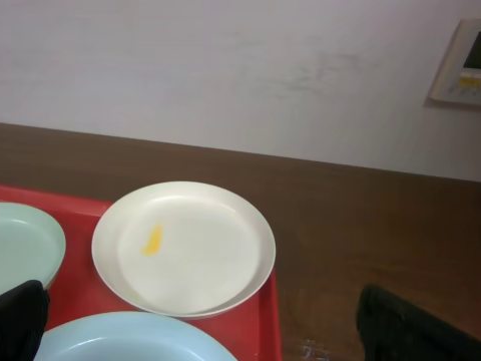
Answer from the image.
how far left-right is the white plate @ 188,281 relative to the hand
I need it in cm.
left: 1.3cm

how to center the jaws on the tray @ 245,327? left or right, up or down, how much
[A] right: 3.8cm, up: 16.4cm [B] left: 3.8cm, down: 16.4cm [C] left: 3.8cm, up: 16.4cm [D] right: 3.8cm, down: 16.4cm
D

How far does the arm still need to advance before the fingertips are even with the white plate @ 188,281?
[A] 17.7cm [B] 7.0cm [C] 11.1cm [D] 28.3cm
A

